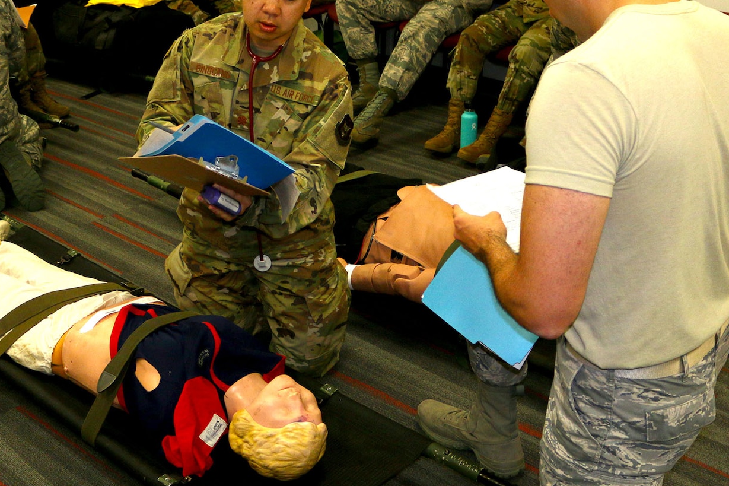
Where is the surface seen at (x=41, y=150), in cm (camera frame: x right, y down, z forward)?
(-173, -49, 444)

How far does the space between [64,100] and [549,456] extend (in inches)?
182

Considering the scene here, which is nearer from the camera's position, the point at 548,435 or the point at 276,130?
the point at 548,435

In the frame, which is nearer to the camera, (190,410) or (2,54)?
(190,410)

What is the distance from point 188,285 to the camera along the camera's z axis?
2805mm

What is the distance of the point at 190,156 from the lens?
209 centimetres

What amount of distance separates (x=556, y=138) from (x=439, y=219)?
1.53 m

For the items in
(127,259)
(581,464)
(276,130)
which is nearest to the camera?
(581,464)

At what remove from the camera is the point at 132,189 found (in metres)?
4.25

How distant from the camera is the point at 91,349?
93.7 inches

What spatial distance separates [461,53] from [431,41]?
8.5 inches

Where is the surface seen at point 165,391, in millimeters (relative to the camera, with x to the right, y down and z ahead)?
(-528, 394, 2208)

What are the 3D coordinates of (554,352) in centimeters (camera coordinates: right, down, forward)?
(66, 38, 296)

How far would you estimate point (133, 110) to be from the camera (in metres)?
5.34

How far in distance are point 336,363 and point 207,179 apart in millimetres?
1017

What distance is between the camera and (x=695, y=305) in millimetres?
1568

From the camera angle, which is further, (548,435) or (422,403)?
(422,403)

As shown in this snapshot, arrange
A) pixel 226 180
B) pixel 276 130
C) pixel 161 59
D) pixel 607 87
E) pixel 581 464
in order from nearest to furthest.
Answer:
pixel 607 87 → pixel 581 464 → pixel 226 180 → pixel 276 130 → pixel 161 59

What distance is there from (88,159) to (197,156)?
2732 millimetres

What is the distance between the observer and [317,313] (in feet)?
8.98

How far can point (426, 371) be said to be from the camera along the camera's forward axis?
2.92 meters

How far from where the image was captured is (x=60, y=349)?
2466 mm

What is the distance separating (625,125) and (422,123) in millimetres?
3799
